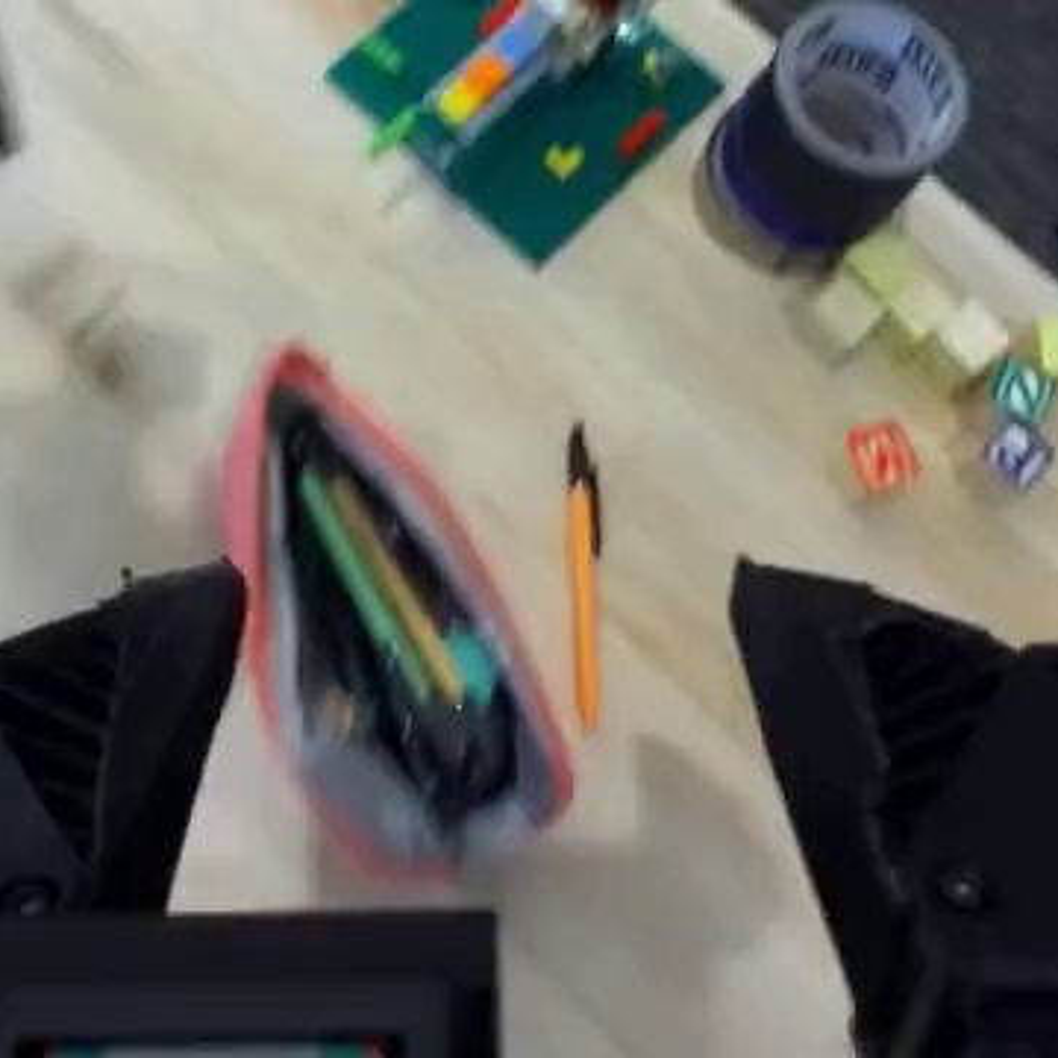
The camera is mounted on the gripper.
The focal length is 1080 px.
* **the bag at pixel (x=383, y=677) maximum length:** 0.224 m
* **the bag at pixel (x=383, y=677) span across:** 0.102 m
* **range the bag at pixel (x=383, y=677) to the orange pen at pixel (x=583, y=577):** 0.110 m
